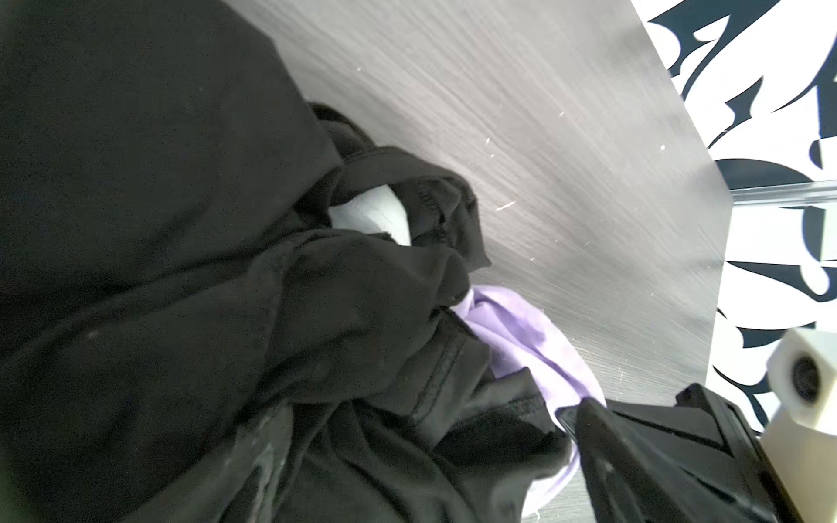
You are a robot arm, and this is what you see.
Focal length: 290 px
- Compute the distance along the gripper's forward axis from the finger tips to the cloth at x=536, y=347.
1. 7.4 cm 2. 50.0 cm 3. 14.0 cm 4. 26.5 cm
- 1.
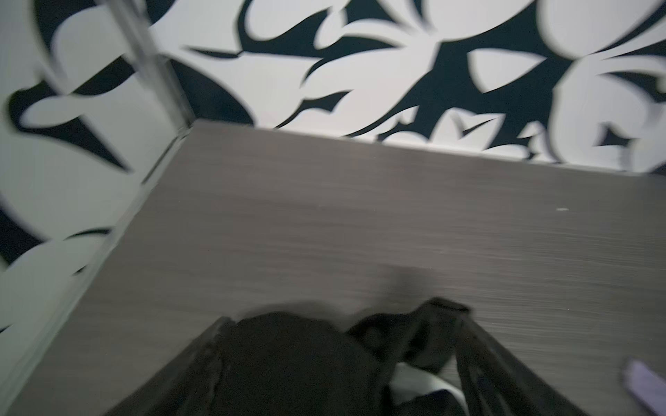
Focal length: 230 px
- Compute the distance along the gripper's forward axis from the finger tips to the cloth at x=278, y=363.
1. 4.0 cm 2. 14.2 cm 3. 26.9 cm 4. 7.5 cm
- 4.
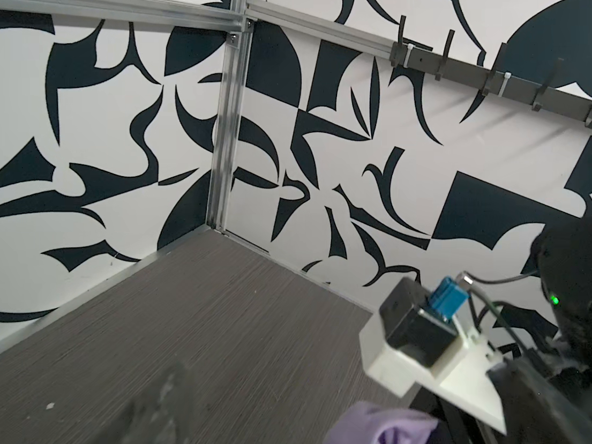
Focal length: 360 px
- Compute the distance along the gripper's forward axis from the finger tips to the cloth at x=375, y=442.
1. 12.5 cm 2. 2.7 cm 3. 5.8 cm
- 3.
